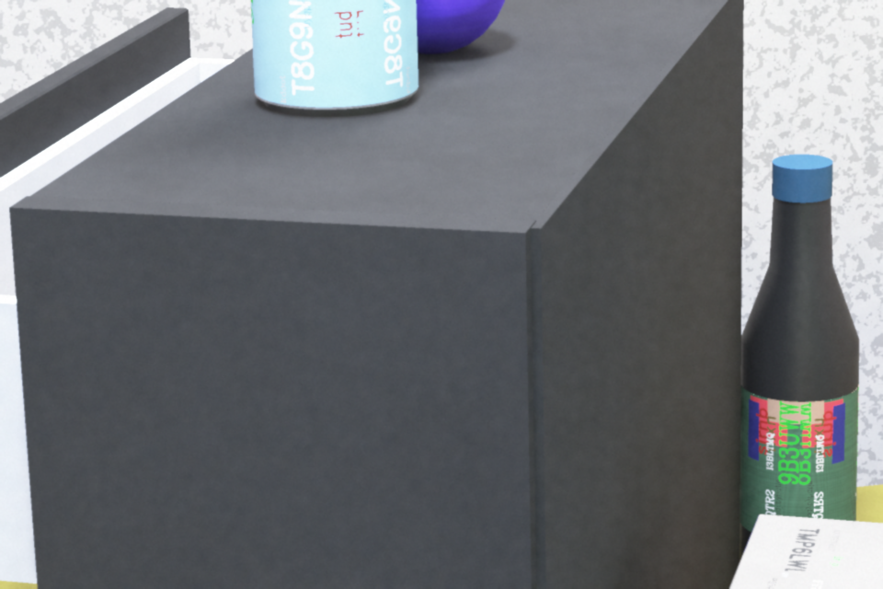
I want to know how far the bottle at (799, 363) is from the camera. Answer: 1.38 m
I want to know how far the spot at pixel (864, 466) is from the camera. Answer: 1.83 m
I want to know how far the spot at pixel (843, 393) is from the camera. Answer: 1.39 m
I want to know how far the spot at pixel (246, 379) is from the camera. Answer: 0.97 m
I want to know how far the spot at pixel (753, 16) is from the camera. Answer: 1.73 m
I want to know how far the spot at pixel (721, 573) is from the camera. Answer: 1.37 m
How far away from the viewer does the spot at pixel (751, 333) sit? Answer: 1.39 m
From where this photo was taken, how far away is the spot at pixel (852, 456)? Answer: 1.41 m
